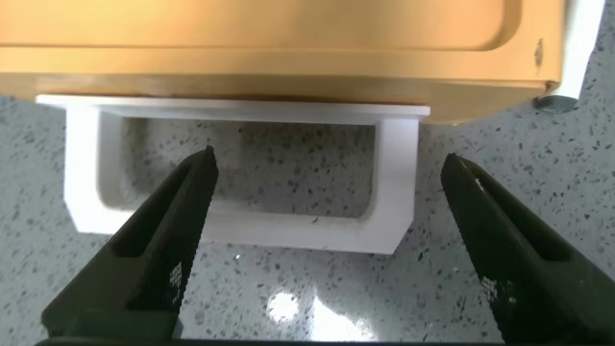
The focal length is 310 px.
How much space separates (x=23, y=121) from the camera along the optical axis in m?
0.18

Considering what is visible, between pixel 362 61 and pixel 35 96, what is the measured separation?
0.13 meters

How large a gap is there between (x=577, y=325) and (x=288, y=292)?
0.13 metres

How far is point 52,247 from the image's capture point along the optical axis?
0.18m

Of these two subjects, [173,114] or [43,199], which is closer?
[173,114]

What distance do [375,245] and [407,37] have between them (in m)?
0.07

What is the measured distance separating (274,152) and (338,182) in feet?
0.12

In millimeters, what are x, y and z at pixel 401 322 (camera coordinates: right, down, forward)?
(50, 76, 162)

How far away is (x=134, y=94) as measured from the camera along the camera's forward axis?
113 mm

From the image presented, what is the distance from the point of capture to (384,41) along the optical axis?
88mm

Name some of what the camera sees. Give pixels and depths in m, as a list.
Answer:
- handle (240, 229): 0.125 m

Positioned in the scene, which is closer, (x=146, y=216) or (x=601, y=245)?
(x=146, y=216)

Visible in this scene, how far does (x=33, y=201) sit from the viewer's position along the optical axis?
17.8cm

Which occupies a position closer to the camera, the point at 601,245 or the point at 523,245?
the point at 523,245

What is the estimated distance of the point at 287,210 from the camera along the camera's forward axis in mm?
166

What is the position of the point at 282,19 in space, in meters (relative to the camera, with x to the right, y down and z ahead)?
(-0.006, -0.046, 0.091)

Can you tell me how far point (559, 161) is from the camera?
0.512 ft

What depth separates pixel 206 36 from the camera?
9.1 centimetres
